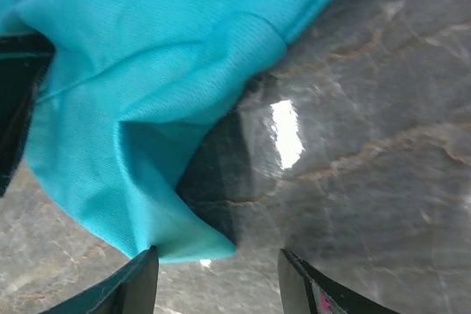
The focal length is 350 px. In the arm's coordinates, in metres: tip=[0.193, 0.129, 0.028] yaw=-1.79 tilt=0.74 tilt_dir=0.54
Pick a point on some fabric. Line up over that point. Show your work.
Fabric: at (146, 71)
Where the gripper would land: (231, 247)
Gap right in the image ≈ -0.040 m
Gap up in the image ≈ 0.076 m
Image right, in the arm's axes = (cos(yaw), sin(yaw)) = (cos(-1.79), sin(-1.79)) = (-0.217, -0.976)
Image up, in the arm's axes = (-sin(yaw), cos(yaw)) = (0.976, -0.217)
Move = gap right * image right + gap up * image up = -0.040 * (-0.217, -0.976) + 0.076 * (0.976, -0.217) = (0.083, 0.023) m
Target = tip + move = (0.193, 0.129) + (0.083, 0.023) = (0.276, 0.152) m
Length of the move = sqrt(0.083^2 + 0.023^2) = 0.086 m
Lined up before moving (within 0.02 m)? 0.086 >= 0.02, so no
